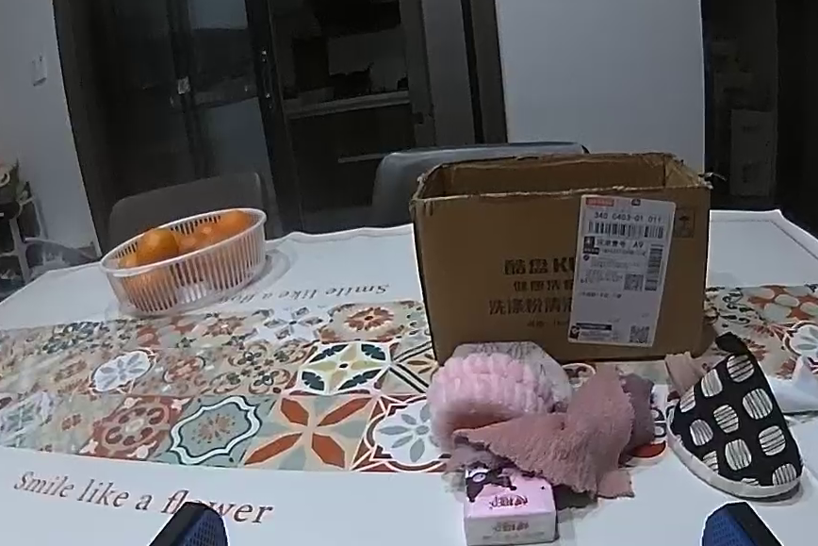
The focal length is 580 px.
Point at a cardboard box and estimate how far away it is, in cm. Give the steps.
Position in the image: (583, 256)
Edge pixels: (419, 264), (706, 253)
Apparent span = √((706 − 419)² + (264 − 253)²) = 287 px
Real span ≈ 23.1 cm
Depth = focal length × real span ÷ apparent span = 580 × 23.1 ÷ 287 = 46.7 cm
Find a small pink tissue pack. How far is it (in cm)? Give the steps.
Position in the image: (510, 507)
Edge pixels: (464, 507), (555, 507)
Apparent span = 555 − 464 = 91 px
Real span ≈ 5.1 cm
Depth = focal length × real span ÷ apparent span = 580 × 5.1 ÷ 91 = 32.5 cm
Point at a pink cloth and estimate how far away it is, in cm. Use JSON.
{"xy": [573, 448], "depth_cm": 33.7}
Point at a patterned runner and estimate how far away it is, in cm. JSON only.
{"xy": [306, 388], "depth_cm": 50.5}
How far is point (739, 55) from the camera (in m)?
3.355
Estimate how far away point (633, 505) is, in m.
0.340
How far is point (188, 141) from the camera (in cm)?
181.9
